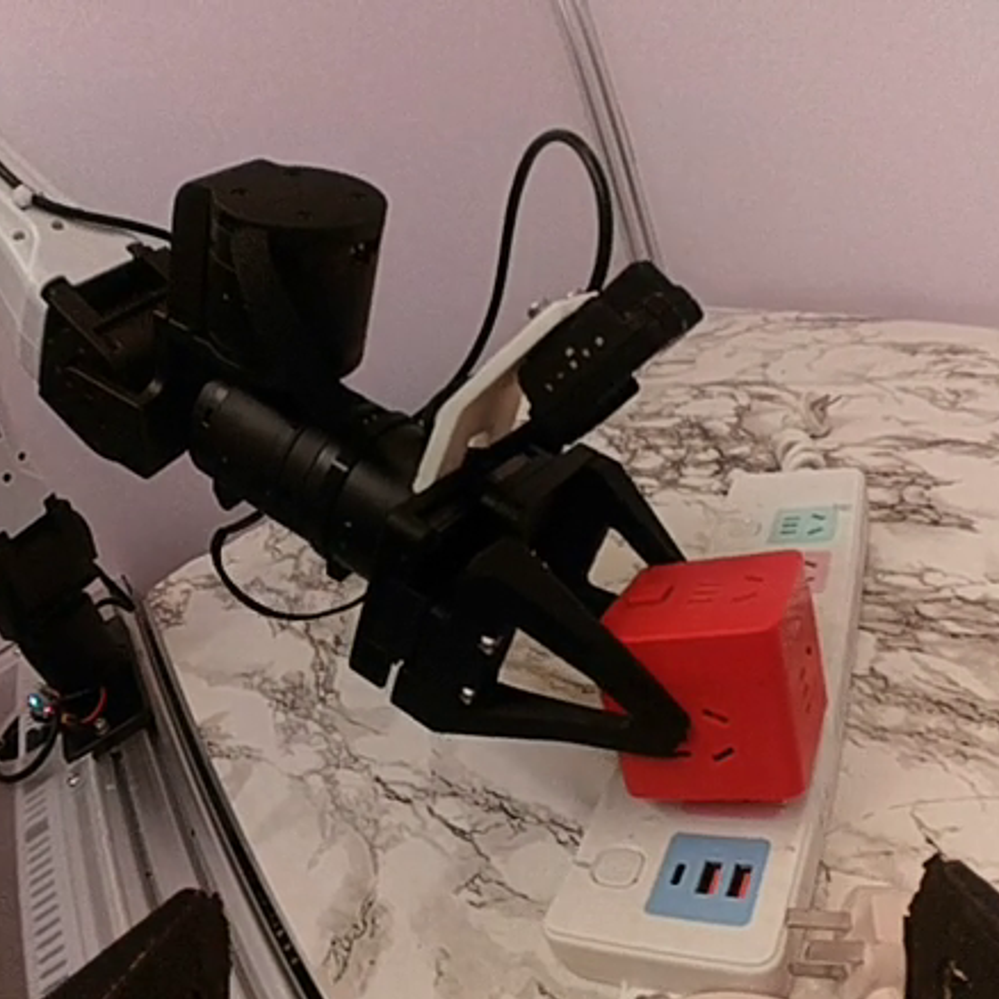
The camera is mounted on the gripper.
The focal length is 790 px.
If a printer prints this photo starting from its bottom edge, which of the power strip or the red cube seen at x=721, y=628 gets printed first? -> the power strip
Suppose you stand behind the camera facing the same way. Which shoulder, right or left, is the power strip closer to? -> right
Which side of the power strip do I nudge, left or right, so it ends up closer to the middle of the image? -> right
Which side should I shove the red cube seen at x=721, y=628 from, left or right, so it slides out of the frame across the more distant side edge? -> right
